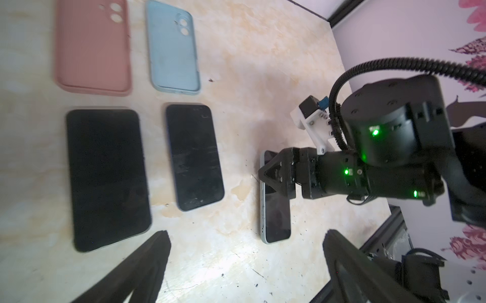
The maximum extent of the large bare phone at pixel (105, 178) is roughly 0.15 m.
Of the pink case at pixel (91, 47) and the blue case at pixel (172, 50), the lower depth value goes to the pink case.
